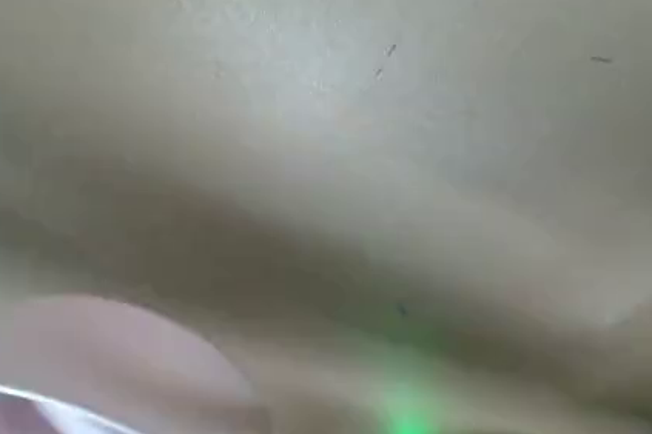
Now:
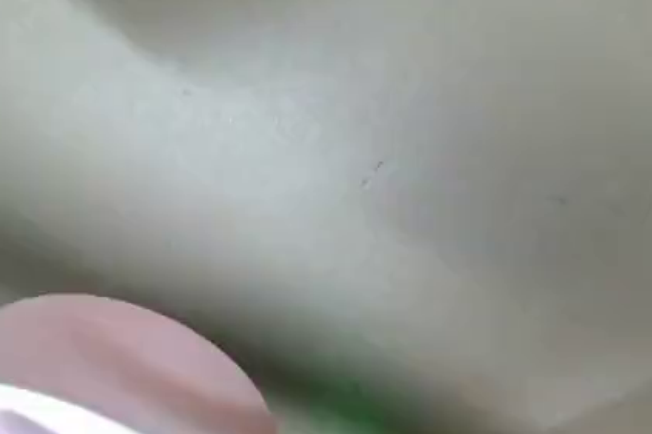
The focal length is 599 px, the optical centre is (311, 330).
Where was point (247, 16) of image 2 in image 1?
out of view
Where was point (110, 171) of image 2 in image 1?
[103, 105]
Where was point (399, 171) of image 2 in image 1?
[414, 53]
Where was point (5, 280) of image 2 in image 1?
[24, 243]
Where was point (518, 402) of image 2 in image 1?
[576, 300]
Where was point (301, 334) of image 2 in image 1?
[334, 257]
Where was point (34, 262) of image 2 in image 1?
[48, 219]
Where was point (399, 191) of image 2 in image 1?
[417, 77]
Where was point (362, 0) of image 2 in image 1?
out of view
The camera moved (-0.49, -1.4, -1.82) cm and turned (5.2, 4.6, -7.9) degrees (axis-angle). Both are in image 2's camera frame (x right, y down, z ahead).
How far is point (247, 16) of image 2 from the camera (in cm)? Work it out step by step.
In image 1: out of view, so can't triangulate
Estimated depth: about 23.5 cm
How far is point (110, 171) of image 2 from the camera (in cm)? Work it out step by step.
In image 1: (103, 105)
Lens distortion: small
Corrected for the turn = (103, 105) rotated by (-5.2, -4.6, 7.9) degrees = (85, 130)
Disparity in y = 130 - 171 = -41 px
Pixels from centre = 130 - 330 = -200 px
Depth = (focal length * move down - pixels from centre * move ahead) / disparity = (599 * (-1.4) - (-200) * (-1.82)) / (-41) = (-838.6 - 364) / (-41) = -1202.6 / (-41) = 29.3 cm
